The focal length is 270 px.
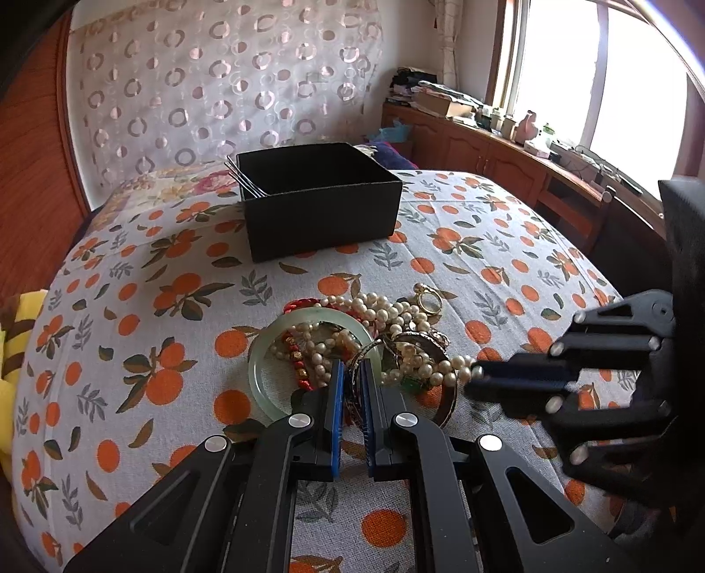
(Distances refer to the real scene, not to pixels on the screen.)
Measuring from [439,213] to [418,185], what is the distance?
80 millimetres

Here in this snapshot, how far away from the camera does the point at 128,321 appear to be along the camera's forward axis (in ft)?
0.502

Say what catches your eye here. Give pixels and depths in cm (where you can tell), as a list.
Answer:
- metal bangle (445, 406)
- white pearl necklace (388, 313)
- yellow cloth (20, 339)
- black open box (317, 199): 18.3 cm
- gold ring (428, 302)
- pale green jade bangle (265, 348)

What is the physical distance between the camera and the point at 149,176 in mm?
935

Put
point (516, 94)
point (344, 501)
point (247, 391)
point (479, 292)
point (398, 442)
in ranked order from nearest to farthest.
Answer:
point (398, 442)
point (344, 501)
point (247, 391)
point (479, 292)
point (516, 94)

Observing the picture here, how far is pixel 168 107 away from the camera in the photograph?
116.5 cm

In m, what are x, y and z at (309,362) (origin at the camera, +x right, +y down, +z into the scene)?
(-0.023, 0.034, 0.144)

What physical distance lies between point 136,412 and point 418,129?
2.054m

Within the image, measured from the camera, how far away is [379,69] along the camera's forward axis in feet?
5.124

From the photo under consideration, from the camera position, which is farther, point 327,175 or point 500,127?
point 500,127

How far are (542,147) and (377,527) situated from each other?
5.342ft

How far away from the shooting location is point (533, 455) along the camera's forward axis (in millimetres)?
113

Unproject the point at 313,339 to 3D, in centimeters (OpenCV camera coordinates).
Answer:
(-2.2, 2.2, 15.3)

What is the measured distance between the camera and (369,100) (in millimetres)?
1741

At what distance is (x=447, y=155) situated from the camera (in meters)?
1.475

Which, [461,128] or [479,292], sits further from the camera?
[461,128]

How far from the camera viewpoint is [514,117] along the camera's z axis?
1279mm

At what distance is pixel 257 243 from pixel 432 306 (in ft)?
0.447
